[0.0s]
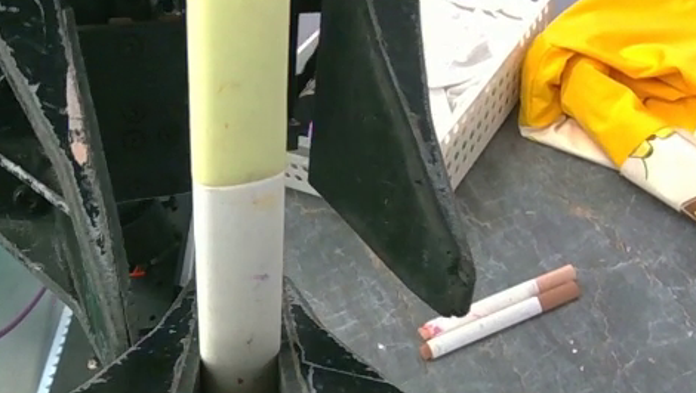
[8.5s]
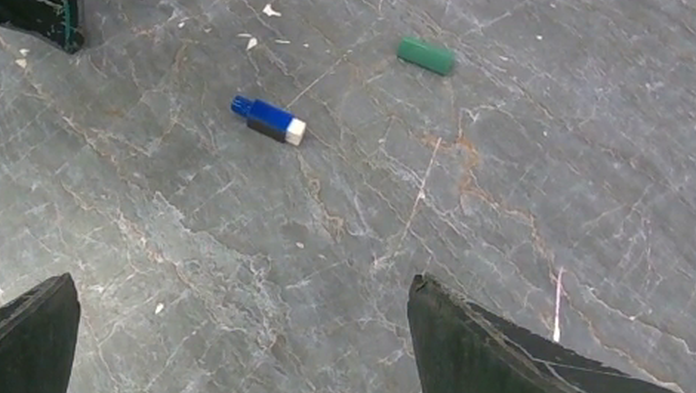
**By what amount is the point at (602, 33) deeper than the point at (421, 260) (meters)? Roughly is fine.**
0.07

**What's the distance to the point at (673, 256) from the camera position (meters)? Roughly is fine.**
0.34

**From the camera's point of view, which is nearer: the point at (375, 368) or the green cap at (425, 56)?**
point at (375, 368)

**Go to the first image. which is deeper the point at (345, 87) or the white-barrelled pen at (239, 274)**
point at (345, 87)

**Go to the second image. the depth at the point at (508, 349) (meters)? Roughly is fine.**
0.10

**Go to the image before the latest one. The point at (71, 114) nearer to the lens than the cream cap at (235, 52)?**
No

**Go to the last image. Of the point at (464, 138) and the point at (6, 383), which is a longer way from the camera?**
point at (464, 138)

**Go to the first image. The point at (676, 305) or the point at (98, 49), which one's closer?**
point at (98, 49)

